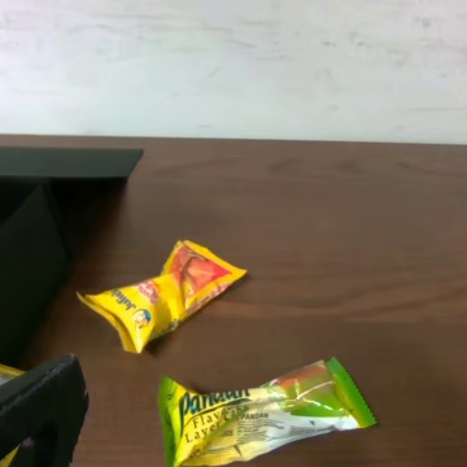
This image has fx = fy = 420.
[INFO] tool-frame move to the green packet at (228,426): 0.03 meters to the left, then 0.12 meters down, then 0.09 meters forward
